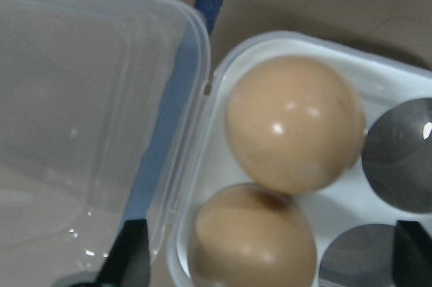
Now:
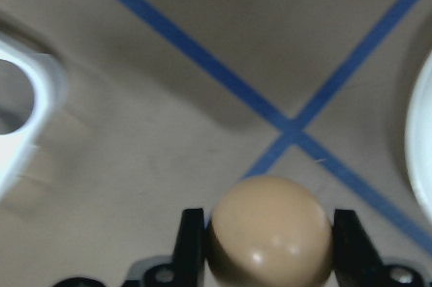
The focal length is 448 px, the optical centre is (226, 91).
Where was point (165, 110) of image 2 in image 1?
out of view
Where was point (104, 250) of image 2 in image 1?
out of view
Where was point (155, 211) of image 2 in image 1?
out of view
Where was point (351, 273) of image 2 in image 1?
on the gripper
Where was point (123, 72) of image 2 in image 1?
out of view
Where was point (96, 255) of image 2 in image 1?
out of view
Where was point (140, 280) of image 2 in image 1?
on the gripper
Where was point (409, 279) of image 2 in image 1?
on the gripper
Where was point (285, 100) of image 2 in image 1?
out of view
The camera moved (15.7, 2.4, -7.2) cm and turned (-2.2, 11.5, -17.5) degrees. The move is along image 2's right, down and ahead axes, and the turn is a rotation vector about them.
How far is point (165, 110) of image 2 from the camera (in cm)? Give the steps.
Match in image 1: out of view, so can't triangulate
Estimated depth ≈ 26.4 cm
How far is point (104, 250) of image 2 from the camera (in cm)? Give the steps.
Match in image 1: out of view, so can't triangulate
Estimated depth ≈ 28.0 cm
